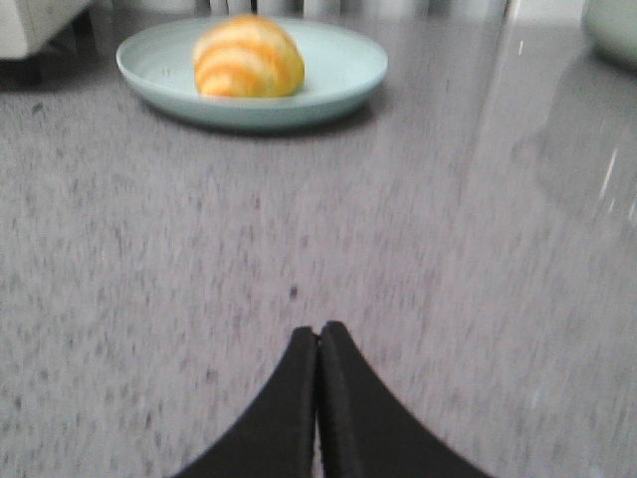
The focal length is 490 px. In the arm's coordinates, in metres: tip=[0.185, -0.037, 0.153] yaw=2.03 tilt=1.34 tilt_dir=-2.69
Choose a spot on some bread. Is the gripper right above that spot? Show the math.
Bread: at (244, 57)
Going straight down, the gripper lands at: (323, 474)
Error right in the image ≈ -0.049 m
Error up in the image ≈ 0.263 m
Image right, in the arm's axes = (cos(yaw), sin(yaw)) = (cos(2.03), sin(2.03)) = (-0.443, 0.896)
Image up, in the arm's axes = (-sin(yaw), cos(yaw)) = (-0.896, -0.443)
Move = error right × image right + error up × image up = -0.049 × (-0.443, 0.896) + 0.263 × (-0.896, -0.443) = (-0.214, -0.160) m
Goal = tip + move = (0.185, -0.037) + (-0.214, -0.160) = (-0.029, -0.197) m
Length of the move = √((-0.214)² + (-0.160)²) = 0.267 m
Lined up (within 0.02 m)? 0.267 ≥ 0.02, so no
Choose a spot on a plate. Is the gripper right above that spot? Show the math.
Plate: at (345, 64)
Going straight down, the gripper lands at: (323, 474)
Error right in the image ≈ 0.026 m
Error up in the image ≈ 0.352 m
Image right, in the arm's axes = (cos(yaw), sin(yaw)) = (cos(2.03), sin(2.03)) = (-0.443, 0.896)
Image up, in the arm's axes = (-sin(yaw), cos(yaw)) = (-0.896, -0.443)
Move = error right × image right + error up × image up = 0.026 × (-0.443, 0.896) + 0.352 × (-0.896, -0.443) = (-0.327, -0.133) m
Goal = tip + move = (0.185, -0.037) + (-0.327, -0.133) = (-0.142, -0.170) m
Length of the move = √((-0.327)² + (-0.133)²) = 0.353 m
Lined up (within 0.02 m)? 0.353 ≥ 0.02, so no
